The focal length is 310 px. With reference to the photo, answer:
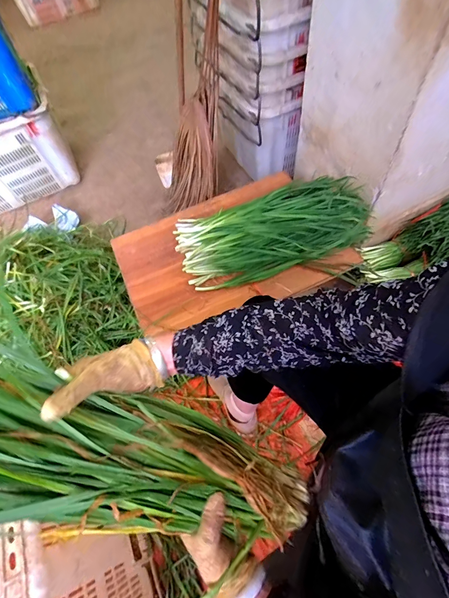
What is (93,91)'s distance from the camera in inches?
65.35

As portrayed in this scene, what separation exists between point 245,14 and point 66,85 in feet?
4.564

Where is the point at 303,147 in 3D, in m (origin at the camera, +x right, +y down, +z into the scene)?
(0.259, -0.494, 1.019)

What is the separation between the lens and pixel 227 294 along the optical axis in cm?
72.3

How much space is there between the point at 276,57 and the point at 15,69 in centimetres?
79.7

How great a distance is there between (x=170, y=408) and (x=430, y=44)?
2.243ft

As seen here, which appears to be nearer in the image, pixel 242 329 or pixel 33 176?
pixel 242 329

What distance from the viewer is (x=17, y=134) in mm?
1084

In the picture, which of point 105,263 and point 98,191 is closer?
point 105,263

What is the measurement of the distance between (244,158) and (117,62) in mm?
1131

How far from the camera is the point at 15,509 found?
298 mm

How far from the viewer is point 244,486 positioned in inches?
14.38

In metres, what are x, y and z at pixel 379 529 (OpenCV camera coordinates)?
(0.174, 0.258, 0.349)

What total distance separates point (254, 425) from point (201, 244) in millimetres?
490

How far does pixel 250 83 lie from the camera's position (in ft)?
2.897

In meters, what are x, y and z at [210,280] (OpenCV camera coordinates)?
(-0.034, -0.045, 0.749)

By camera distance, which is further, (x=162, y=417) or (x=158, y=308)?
(x=158, y=308)

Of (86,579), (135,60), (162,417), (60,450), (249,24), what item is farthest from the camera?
(135,60)

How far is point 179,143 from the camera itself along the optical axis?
109.0 cm

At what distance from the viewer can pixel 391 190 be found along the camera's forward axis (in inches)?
31.77

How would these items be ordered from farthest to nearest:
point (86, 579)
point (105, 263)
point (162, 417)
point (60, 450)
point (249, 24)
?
point (105, 263)
point (249, 24)
point (86, 579)
point (162, 417)
point (60, 450)

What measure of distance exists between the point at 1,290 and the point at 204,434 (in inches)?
31.64

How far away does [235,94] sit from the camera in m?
0.966
